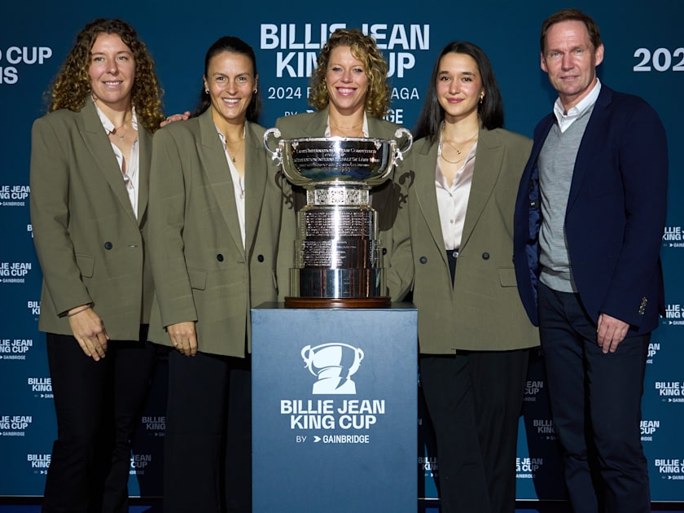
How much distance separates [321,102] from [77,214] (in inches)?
39.8

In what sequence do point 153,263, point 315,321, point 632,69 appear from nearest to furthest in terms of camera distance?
point 315,321 < point 153,263 < point 632,69

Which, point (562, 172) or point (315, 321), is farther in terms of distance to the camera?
point (562, 172)

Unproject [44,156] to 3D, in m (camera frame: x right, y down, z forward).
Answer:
(-1.08, -0.36, 2.92)

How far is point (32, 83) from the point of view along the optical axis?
156 inches

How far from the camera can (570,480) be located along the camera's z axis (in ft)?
9.73

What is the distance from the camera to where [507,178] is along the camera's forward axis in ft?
9.81

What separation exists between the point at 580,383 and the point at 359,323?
3.65ft

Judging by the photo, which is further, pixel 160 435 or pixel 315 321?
pixel 160 435

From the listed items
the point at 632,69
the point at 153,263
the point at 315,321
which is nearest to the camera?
the point at 315,321

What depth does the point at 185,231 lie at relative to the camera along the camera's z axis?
2.84 m

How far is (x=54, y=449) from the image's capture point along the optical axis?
2.98 meters

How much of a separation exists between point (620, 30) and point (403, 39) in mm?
1051

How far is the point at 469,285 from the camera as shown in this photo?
115 inches

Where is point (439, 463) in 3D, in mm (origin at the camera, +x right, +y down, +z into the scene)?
(368, 783, 3006)

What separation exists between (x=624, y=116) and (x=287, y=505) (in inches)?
68.0

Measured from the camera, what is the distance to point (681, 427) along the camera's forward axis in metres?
3.87

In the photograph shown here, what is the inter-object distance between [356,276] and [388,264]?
2.17ft

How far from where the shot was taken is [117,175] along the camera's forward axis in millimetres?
2964

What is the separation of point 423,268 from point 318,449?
3.07 ft

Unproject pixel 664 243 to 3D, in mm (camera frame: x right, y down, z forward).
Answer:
(1582, -66, 3877)

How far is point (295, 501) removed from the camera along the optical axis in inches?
87.1

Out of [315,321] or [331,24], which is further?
[331,24]
